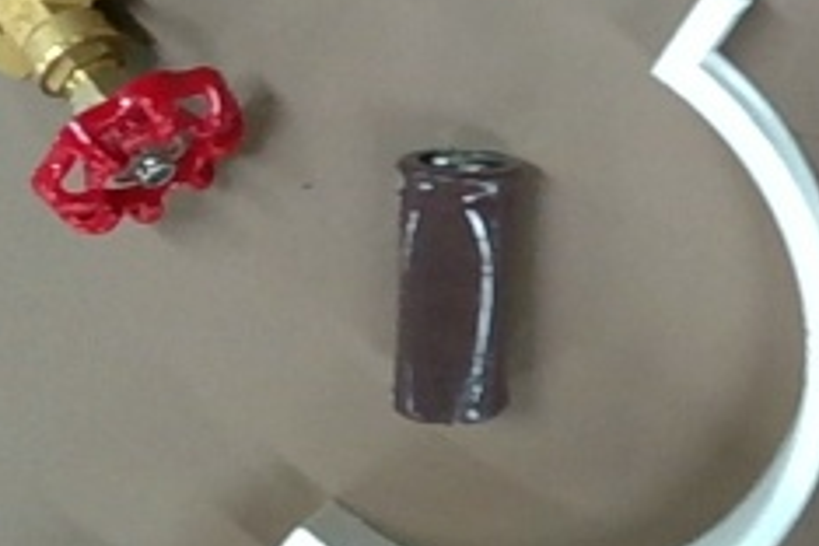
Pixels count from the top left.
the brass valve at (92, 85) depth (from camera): 325 mm.
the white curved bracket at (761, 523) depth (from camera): 314 mm.
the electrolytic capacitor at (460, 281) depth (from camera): 317 mm.
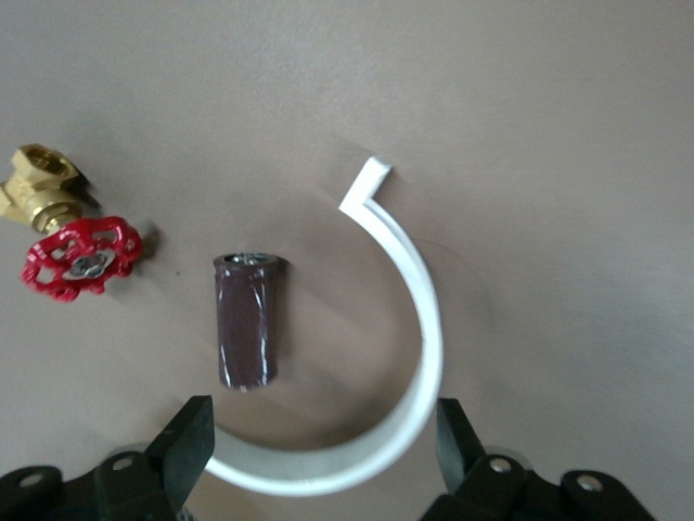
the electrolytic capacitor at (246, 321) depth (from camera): 196 mm.
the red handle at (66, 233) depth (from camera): 179 mm.
